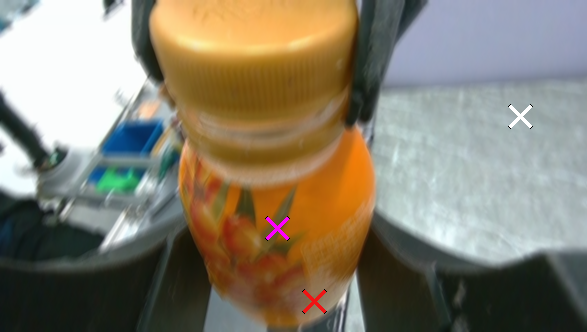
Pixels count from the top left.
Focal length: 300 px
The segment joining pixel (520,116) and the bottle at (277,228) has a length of 68 centimetres.
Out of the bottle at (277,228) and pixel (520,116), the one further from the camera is pixel (520,116).
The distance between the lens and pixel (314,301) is 10 centimetres.
